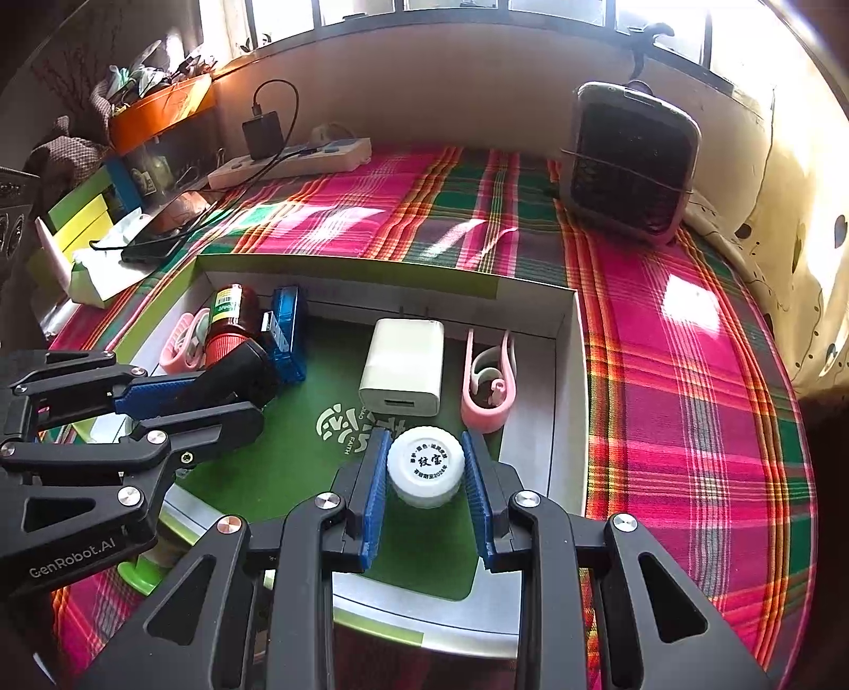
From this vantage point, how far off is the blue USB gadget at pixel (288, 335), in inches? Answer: around 5.8 in
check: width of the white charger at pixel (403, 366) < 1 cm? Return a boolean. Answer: false
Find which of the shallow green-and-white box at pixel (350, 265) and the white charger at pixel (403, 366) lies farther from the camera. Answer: the shallow green-and-white box
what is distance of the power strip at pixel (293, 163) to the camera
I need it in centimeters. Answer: around 33.7 cm
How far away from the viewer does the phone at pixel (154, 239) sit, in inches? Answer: around 9.8 in
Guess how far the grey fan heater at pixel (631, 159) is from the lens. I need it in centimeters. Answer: around 18.2 cm
